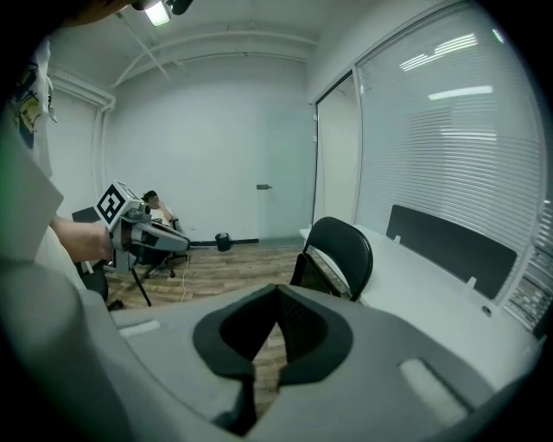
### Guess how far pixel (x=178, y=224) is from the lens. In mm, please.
1952 millimeters.

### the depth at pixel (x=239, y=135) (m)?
1.678 meters.

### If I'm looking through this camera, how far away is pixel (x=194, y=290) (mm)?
1212 millimeters.

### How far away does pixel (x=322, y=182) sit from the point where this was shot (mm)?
2207 millimeters.

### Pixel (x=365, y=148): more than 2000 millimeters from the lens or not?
No.

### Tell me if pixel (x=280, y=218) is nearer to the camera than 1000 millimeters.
No.

